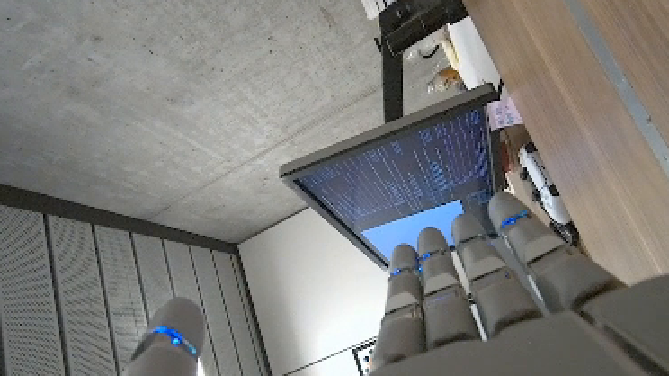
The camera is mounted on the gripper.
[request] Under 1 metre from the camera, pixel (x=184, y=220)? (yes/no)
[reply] No
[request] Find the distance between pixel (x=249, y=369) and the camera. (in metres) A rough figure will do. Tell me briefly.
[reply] About 2.2 metres from the camera.
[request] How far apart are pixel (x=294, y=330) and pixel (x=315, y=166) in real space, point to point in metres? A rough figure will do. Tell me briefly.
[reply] Roughly 1.9 metres.
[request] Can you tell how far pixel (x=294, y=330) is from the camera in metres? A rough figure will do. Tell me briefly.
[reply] Roughly 2.4 metres from the viewpoint.
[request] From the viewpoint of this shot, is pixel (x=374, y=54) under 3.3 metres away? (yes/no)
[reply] Yes
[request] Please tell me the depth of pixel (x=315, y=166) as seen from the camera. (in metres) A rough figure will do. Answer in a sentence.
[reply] It's 0.7 metres away.
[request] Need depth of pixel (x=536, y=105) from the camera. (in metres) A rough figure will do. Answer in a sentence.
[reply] It's roughly 0.5 metres from the lens.
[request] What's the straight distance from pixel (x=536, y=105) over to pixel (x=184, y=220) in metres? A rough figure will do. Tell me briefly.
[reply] Around 2.0 metres.
